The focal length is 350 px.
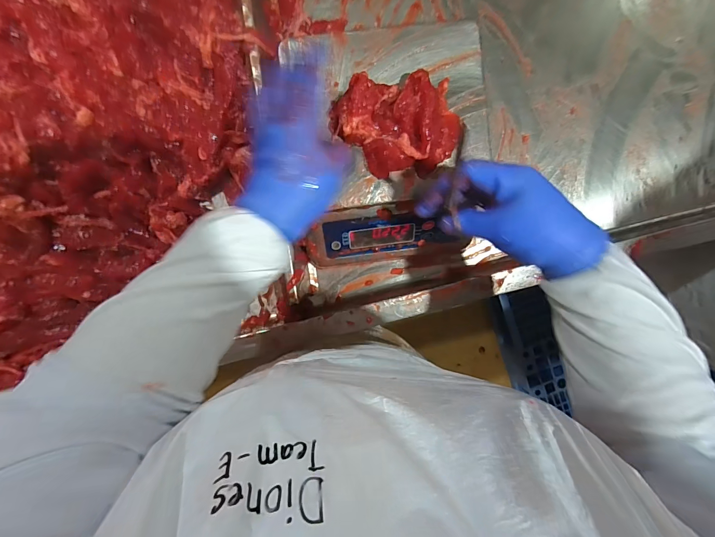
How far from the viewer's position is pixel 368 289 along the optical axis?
525 millimetres

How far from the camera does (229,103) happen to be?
0.452m

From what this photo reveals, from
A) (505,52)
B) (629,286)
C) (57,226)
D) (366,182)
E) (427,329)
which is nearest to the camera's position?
(629,286)

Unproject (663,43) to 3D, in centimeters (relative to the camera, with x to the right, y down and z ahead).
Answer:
(45.1, -33.2, 51.2)

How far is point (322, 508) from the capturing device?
0.152 meters

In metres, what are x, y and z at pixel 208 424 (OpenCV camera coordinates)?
(-0.086, 0.089, 0.199)

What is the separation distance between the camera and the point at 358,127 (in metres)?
0.370

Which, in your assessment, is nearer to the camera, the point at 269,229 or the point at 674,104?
the point at 269,229

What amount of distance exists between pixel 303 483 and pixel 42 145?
1.715 feet

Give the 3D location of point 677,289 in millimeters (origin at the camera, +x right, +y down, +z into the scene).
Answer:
(674, 44, 729)

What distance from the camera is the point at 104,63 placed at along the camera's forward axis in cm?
43.6

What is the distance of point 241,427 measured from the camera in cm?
19.0

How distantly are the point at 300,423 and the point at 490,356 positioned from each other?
49.34 inches

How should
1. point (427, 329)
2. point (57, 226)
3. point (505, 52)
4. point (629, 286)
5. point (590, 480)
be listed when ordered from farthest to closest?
point (427, 329) → point (505, 52) → point (57, 226) → point (629, 286) → point (590, 480)

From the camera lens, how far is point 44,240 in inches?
17.89

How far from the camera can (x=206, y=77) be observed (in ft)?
1.514

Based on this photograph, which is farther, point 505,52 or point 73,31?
point 505,52

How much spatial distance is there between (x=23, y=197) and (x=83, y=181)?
7.9 cm

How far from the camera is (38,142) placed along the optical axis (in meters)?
0.430

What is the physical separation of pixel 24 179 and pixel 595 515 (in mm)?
649

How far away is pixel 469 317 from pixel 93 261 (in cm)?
118.6

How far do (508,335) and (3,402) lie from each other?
3.910ft

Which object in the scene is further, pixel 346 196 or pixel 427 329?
pixel 427 329
